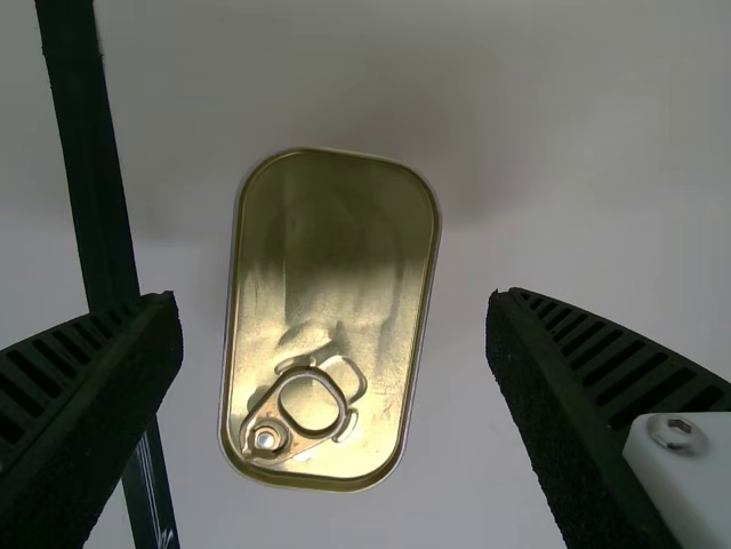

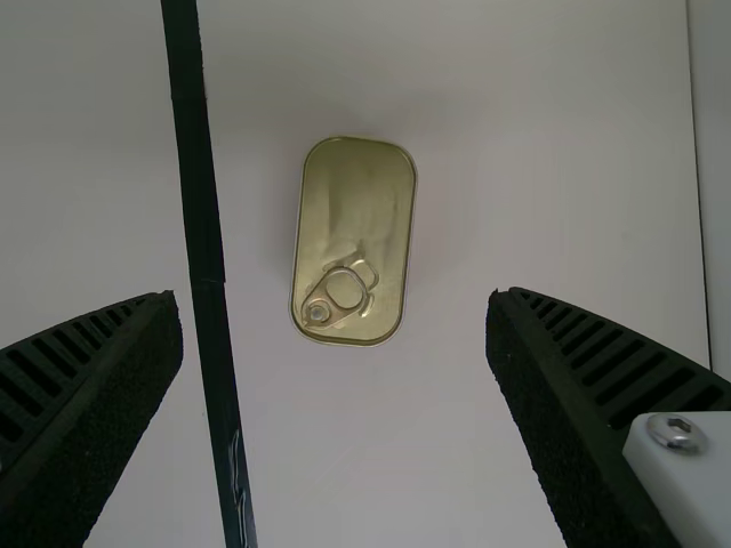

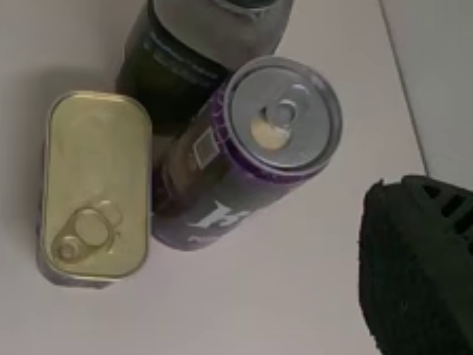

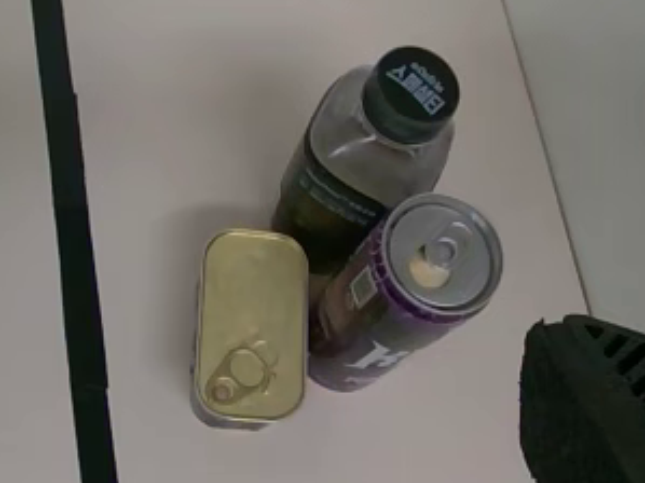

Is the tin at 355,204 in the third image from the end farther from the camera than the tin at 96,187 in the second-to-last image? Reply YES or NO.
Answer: NO
